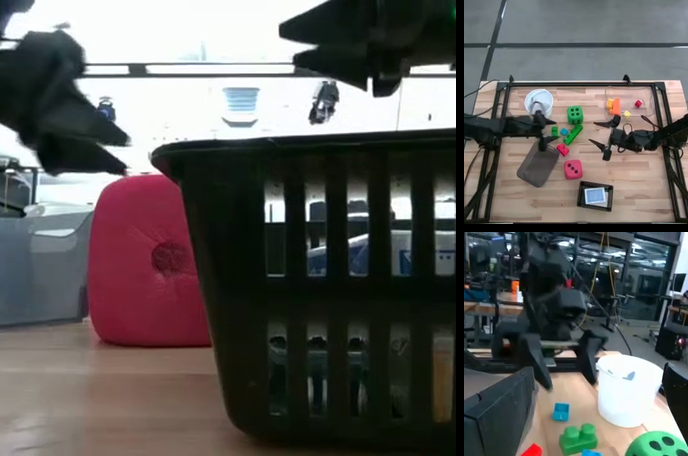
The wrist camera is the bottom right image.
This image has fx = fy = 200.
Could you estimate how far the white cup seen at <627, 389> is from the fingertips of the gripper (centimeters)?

Approximately 30.4 cm.

